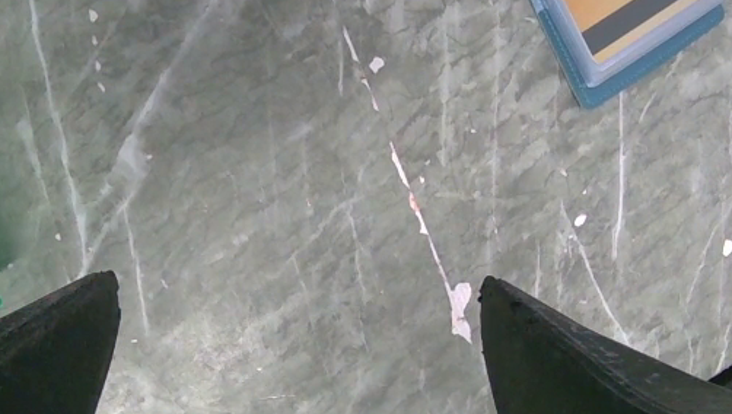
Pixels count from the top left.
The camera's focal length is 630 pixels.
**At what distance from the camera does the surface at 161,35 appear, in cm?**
It's roughly 26.8 centimeters from the lens.

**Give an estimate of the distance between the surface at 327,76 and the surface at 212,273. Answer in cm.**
It comes to 10.6 centimeters.

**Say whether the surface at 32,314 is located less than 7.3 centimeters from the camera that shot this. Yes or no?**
No.

